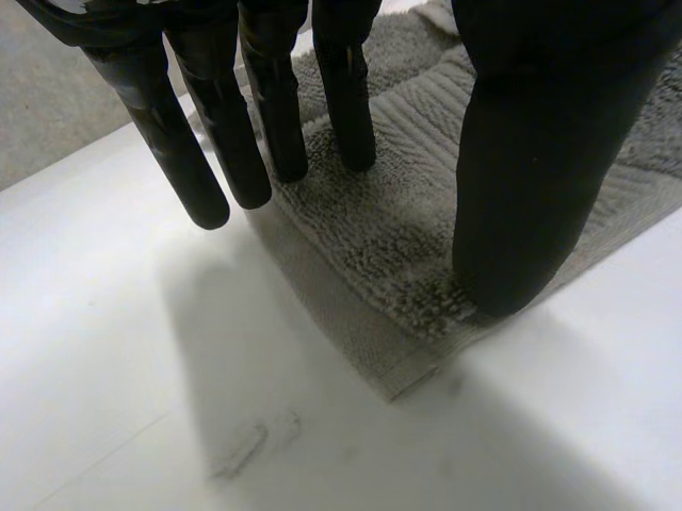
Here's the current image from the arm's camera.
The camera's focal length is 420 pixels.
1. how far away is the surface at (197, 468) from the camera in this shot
108 mm
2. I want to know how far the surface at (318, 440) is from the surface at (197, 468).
34 mm
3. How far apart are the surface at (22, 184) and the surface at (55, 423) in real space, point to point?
481 mm
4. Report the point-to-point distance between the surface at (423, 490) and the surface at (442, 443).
10 mm
